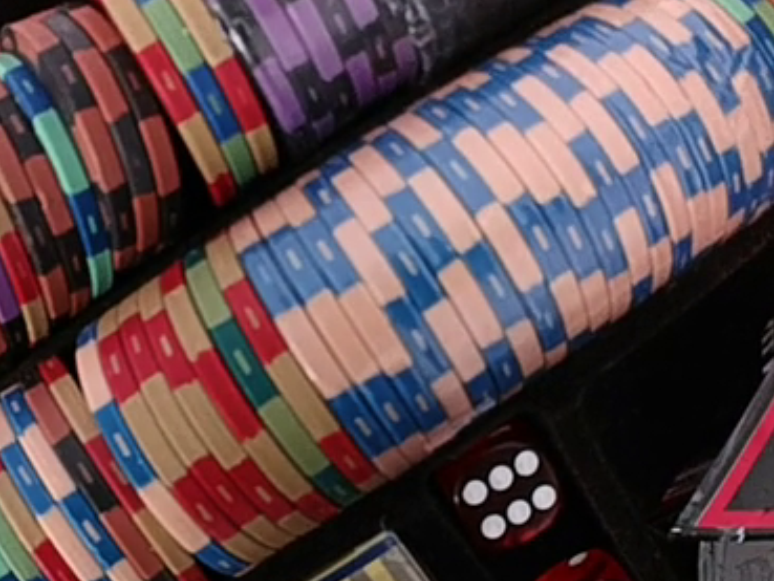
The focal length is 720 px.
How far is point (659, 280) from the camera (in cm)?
8.7
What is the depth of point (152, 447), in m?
0.075
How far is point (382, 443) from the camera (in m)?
0.080
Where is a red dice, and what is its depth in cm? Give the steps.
Position in the image: (504, 489)
Edges: (462, 519), (553, 459)
Apparent size = √((553 - 462)² + (519 - 459)²) = 109 px
Actual size ≈ 1.6 cm
Distance from the camera = focal length · actual size / apparent size = 720 · 1.6 / 109 = 10.6 cm
